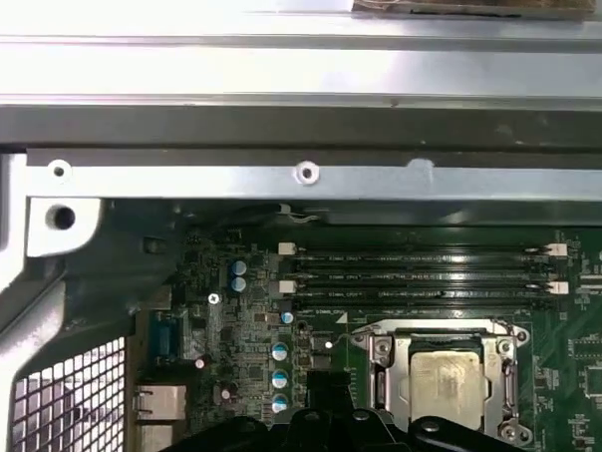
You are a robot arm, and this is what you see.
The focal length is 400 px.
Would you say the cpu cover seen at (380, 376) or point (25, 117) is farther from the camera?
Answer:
The cpu cover seen at (380, 376).
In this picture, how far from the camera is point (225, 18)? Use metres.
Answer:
Approximately 0.26 metres.
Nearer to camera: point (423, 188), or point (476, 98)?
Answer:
Point (423, 188).
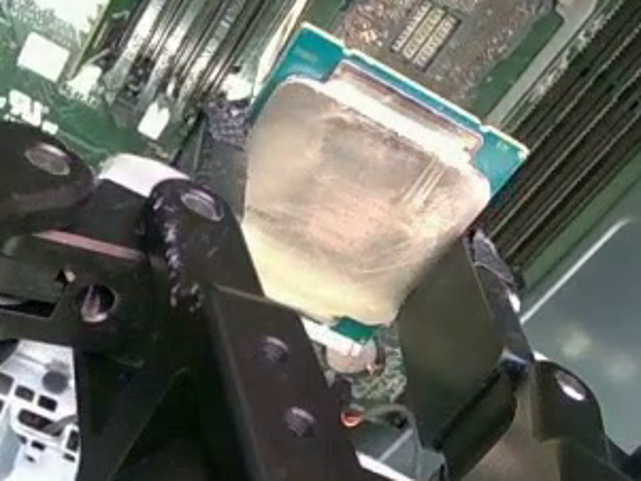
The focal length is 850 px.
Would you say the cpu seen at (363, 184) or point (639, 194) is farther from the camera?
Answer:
Point (639, 194).
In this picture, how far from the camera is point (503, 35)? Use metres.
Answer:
Approximately 0.25 metres.
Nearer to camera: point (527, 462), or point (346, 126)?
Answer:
Point (527, 462).
